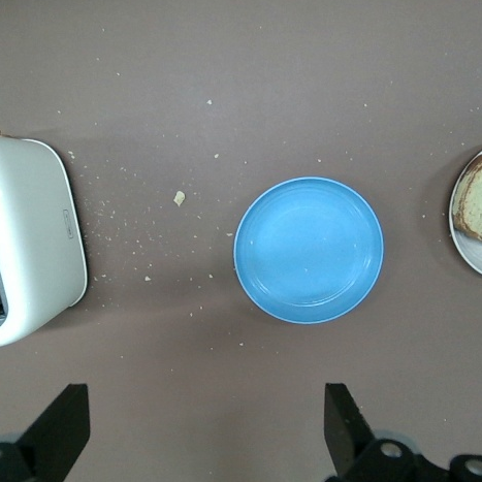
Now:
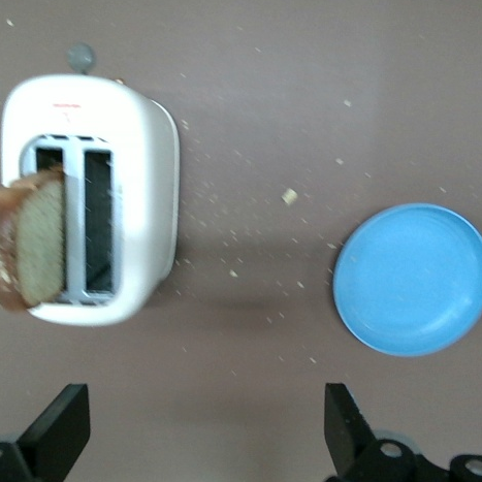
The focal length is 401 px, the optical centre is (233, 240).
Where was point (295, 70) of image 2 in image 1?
[156, 84]
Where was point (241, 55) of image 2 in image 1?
[104, 82]
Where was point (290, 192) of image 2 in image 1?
[179, 194]
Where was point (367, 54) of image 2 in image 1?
[216, 54]
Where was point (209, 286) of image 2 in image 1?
[128, 294]
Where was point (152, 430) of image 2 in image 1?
[112, 439]
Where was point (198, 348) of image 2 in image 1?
[134, 353]
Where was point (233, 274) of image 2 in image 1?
[148, 278]
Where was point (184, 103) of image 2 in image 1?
[66, 136]
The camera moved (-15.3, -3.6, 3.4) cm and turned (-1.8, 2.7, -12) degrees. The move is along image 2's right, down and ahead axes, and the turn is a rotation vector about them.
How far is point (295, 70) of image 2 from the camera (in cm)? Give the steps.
In image 1: (156, 84)
Lens distortion: small
Corrected for the turn = (156, 84) rotated by (1.8, -2.7, 12) degrees = (172, 53)
Parallax in x = 172 − 295 = -123 px
Pixels from centre = 172 − 233 = -61 px
Depth = (focal length × move right − pixels from centre × move ahead) ÷ parallax = (401 × (-15.3) − (-61) × 3.4) ÷ (-123) = (-6135.3 − (-207.4)) ÷ (-123) = -5927.9 ÷ (-123) = 48.2 cm
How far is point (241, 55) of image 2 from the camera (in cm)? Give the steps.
In image 1: (104, 82)
Lens distortion: small
Corrected for the turn = (104, 82) rotated by (1.8, -2.7, 12) degrees = (119, 39)
Parallax in x = 119 − 241 = -122 px
Pixels from centre = 119 − 233 = -114 px
Depth = (focal length × move right − pixels from centre × move ahead) ÷ parallax = (401 × (-15.3) − (-114) × 3.4) ÷ (-122) = (-6135.3 − (-387.6)) ÷ (-122) = -5747.7 ÷ (-122) = 47.1 cm
